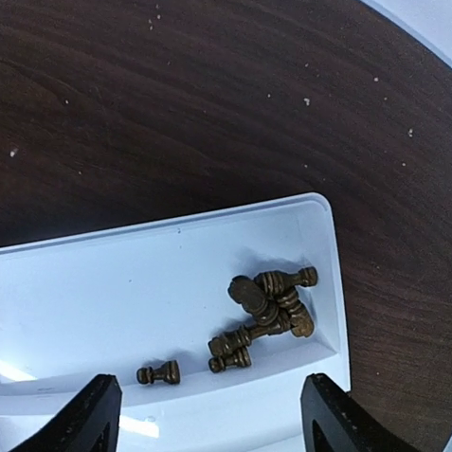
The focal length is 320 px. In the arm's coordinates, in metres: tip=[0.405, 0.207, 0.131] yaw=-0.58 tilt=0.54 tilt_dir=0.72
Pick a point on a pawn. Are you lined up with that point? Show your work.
Pawn: at (168, 373)
Spot straight below the gripper: (183, 323)
Offset right in the image ≈ -0.012 m
Offset up in the image ≈ -0.032 m
Image right, in the arm's axes = (cos(yaw), sin(yaw)) = (cos(-0.58), sin(-0.58)) = (0.836, -0.548)
Image up, in the arm's axes = (-sin(yaw), cos(yaw)) = (0.548, 0.836)
Move = offset right · image right + offset up · image up = -0.012 · (0.836, -0.548) + (-0.032) · (0.548, 0.836) = (-0.028, -0.020) m
Target = tip + move = (0.405, 0.207) + (-0.028, -0.020) = (0.377, 0.187) m
Distance to move = √((-0.028)² + (-0.020)²) = 0.034 m
Lined up (within 0.02 m)? 0.034 ≥ 0.02, so no
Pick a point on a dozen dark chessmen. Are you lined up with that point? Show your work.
Dozen dark chessmen: at (269, 296)
Spot straight below the gripper: (183, 323)
Offset right in the image ≈ 0.055 m
Offset up in the image ≈ 0.017 m
Image right, in the arm's axes = (cos(yaw), sin(yaw)) = (cos(-0.58), sin(-0.58)) = (0.836, -0.548)
Image up, in the arm's axes = (-sin(yaw), cos(yaw)) = (0.548, 0.836)
Move = offset right · image right + offset up · image up = 0.055 · (0.836, -0.548) + 0.017 · (0.548, 0.836) = (0.055, -0.016) m
Target = tip + move = (0.405, 0.207) + (0.055, -0.016) = (0.460, 0.191) m
Distance to move = √(0.055² + (-0.016)²) = 0.057 m
Lined up (within 0.02 m)? 0.057 ≥ 0.02, so no
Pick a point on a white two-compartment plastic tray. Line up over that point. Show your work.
White two-compartment plastic tray: at (27, 319)
Spot straight below the gripper: (183, 323)
Offset right in the image ≈ -0.107 m
Offset up in the image ≈ 0.001 m
Image right, in the arm's axes = (cos(yaw), sin(yaw)) = (cos(-0.58), sin(-0.58)) = (0.836, -0.548)
Image up, in the arm's axes = (-sin(yaw), cos(yaw)) = (0.548, 0.836)
Move = offset right · image right + offset up · image up = -0.107 · (0.836, -0.548) + 0.001 · (0.548, 0.836) = (-0.089, 0.059) m
Target = tip + move = (0.405, 0.207) + (-0.089, 0.059) = (0.316, 0.266) m
Distance to move = √((-0.089)² + 0.059²) = 0.107 m
Lined up before the move (within 0.02 m)? 0.107 ≥ 0.02, so no
